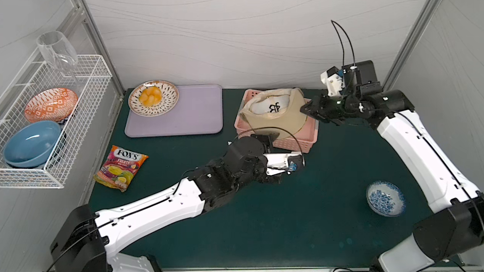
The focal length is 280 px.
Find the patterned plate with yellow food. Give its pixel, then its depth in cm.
(149, 98), 115.5 cm
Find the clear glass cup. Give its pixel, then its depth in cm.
(63, 57), 70.0 cm
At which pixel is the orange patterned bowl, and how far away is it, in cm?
(56, 104), 72.6 cm
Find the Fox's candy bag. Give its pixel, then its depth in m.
(121, 163), 0.982 m
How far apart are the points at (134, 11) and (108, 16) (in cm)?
9.5
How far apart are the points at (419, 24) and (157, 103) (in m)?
1.04
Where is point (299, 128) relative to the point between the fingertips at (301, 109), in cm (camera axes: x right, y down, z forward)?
-1.2, 5.2, -2.7
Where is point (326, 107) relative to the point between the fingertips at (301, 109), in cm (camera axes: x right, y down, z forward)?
4.0, -0.4, -10.1
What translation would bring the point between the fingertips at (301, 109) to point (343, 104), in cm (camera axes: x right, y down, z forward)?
6.9, -1.0, -13.8
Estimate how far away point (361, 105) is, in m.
0.57
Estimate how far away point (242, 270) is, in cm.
77.5
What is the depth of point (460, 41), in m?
0.86
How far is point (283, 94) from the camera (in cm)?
91.9
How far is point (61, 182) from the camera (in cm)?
59.9
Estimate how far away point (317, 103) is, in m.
0.68
